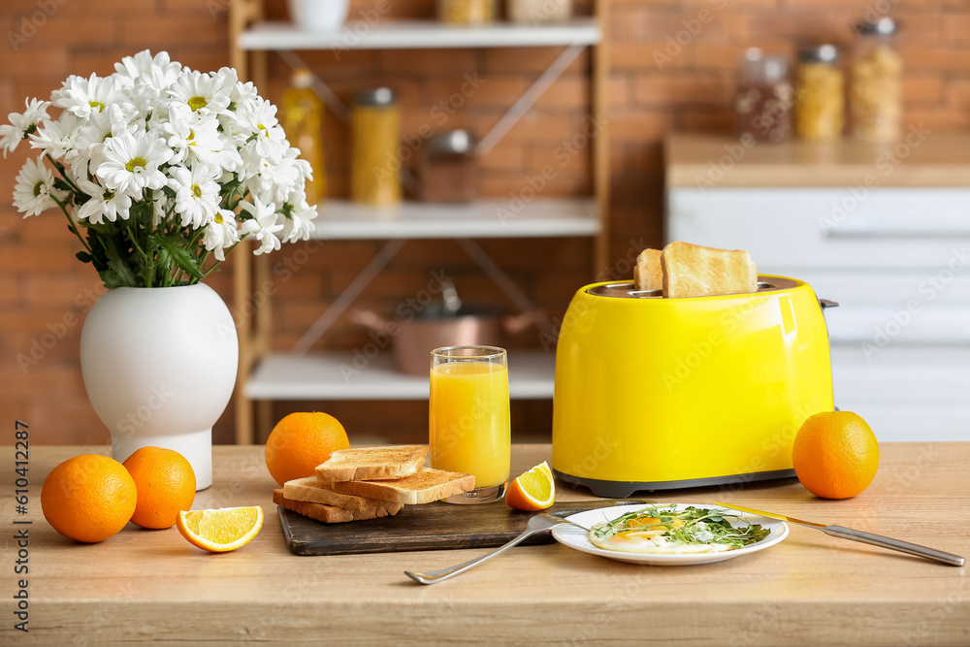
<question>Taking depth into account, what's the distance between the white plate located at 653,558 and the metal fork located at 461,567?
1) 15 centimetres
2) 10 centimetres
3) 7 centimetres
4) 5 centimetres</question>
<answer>1</answer>
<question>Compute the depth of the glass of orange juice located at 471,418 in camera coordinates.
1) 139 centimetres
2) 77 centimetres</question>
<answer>1</answer>
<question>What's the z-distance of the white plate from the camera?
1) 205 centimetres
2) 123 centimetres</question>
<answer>2</answer>
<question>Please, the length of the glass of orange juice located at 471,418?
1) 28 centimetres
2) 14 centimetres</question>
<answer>2</answer>
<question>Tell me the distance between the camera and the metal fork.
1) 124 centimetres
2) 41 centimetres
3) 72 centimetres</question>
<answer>1</answer>
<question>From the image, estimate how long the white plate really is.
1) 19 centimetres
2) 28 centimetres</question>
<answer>1</answer>
